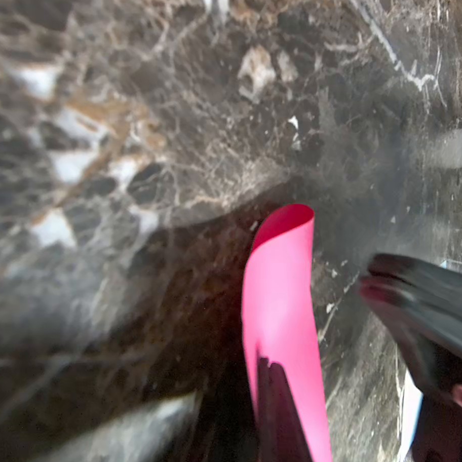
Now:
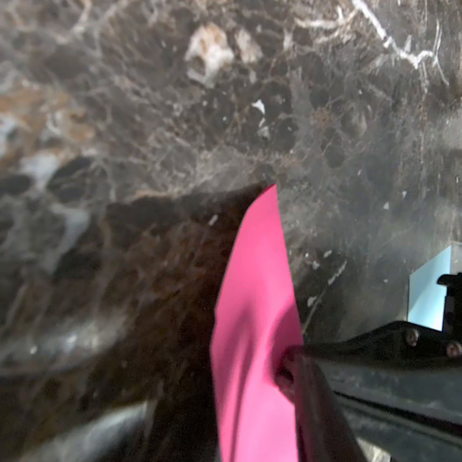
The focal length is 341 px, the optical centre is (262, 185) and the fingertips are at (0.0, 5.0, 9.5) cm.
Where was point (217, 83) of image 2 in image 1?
[262, 99]
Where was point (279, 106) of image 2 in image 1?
[309, 122]
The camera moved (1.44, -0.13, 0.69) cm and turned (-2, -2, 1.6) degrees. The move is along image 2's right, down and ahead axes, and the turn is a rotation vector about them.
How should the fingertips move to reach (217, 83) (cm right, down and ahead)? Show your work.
Same point in image 1: (262, 99)
Lens distortion: small
Without the rotation = (262, 99) rotated by (2, 2, -1.6) degrees = (271, 86)
Shift in x = 271 - 217 = 54 px
Pixels from centre = 271 - 262 = 9 px
Depth = (focal length * move right - pixels from centre * move ahead) / shift = (341 * 1.44 - 9 * 0.69) / 54 = (491.04 - 6.21) / 54 = 484.83 / 54 = 9.0 cm
Right of the camera ~ -1.2 cm
Down from the camera ~ -2.5 cm
Offset = (right, down, depth) - fingertips = (-1.2, -2.5, 9.0) - (0.0, 5.0, 9.5) = (-1.2, -7.5, -0.5) cm
Would closing now pinch that exact spot? no
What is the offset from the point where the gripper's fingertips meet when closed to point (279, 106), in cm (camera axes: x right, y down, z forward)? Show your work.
Same point in image 1: (309, 122)
Lens distortion: small
Without the rotation = (309, 122) rotated by (2, 2, -1.6) degrees = (320, 108)
Shift in x = 320 - 279 = 41 px
Pixels from centre = 320 - 262 = 58 px
Depth = (focal length * move right - pixels from centre * move ahead) / shift = (341 * 1.44 - 58 * 0.69) / 41 = (491.04 - 40.02) / 41 = 451.02 / 41 = 11.0 cm
Right of the camera ~ 0.6 cm
Down from the camera ~ -2.4 cm
Offset = (right, down, depth) - fingertips = (0.6, -2.4, 11.0) - (0.0, 5.0, 9.5) = (0.6, -7.4, 1.5) cm
Would closing now pinch that exact spot? no
